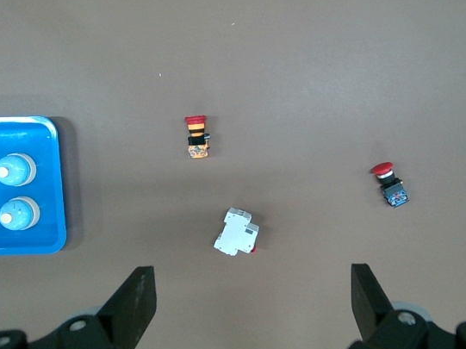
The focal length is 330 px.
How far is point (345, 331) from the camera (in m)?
0.658
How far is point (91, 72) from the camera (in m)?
0.633
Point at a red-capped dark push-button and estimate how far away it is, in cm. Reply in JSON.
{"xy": [391, 185], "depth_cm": 60.2}
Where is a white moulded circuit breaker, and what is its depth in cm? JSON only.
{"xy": [236, 233], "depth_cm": 61.3}
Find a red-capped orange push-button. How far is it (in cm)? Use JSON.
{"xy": [197, 136], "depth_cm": 60.9}
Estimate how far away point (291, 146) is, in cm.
63.1
